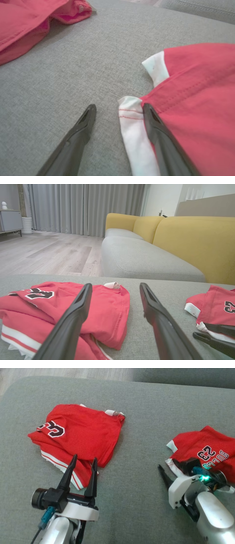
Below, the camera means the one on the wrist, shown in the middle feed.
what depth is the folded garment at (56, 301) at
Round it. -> about 20 cm
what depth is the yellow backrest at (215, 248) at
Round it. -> about 72 cm
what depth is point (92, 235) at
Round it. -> about 351 cm
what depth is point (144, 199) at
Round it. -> about 315 cm
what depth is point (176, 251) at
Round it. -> about 110 cm
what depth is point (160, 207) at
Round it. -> about 218 cm
